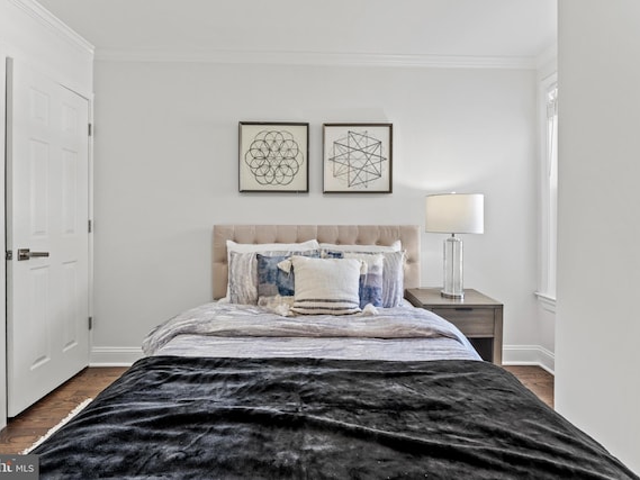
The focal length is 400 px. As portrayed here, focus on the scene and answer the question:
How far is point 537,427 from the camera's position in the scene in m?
1.12

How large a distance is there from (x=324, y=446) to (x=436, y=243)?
256 cm

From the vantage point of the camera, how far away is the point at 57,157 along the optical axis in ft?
9.16

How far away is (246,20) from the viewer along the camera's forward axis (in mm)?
2739

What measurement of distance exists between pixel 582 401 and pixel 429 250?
7.68 ft

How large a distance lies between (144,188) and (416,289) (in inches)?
92.3

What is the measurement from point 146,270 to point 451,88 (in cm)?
291

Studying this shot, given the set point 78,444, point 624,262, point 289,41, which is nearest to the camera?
point 624,262

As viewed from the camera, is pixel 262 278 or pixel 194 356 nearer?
pixel 194 356

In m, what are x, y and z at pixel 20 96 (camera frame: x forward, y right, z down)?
(2.43, -1.81, -0.87)

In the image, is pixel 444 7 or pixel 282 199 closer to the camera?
pixel 444 7

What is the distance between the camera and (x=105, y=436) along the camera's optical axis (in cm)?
105

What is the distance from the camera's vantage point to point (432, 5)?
2.53 m

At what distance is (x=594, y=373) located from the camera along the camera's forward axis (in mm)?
959

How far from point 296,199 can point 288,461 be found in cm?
249

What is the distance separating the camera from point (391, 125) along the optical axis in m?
3.26

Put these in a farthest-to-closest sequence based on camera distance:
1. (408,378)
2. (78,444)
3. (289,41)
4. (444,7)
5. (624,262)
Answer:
(289,41) → (444,7) → (408,378) → (78,444) → (624,262)

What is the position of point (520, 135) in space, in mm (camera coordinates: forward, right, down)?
(3312, 1659, -866)

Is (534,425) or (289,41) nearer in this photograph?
(534,425)

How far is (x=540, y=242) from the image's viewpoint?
330 cm

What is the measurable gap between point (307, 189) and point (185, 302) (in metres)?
1.37

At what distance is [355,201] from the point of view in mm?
3306

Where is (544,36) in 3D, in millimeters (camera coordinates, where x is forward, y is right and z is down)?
(2910, 1638, -1482)
